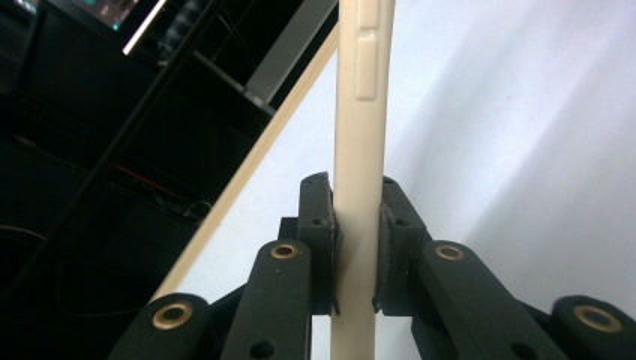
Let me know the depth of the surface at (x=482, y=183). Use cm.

18.6 centimeters.

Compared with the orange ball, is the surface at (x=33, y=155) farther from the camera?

Not in frame.

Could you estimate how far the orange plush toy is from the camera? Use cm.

Can't see any orange plush toy.

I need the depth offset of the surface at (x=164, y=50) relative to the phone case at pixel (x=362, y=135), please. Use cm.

95.2 centimeters.

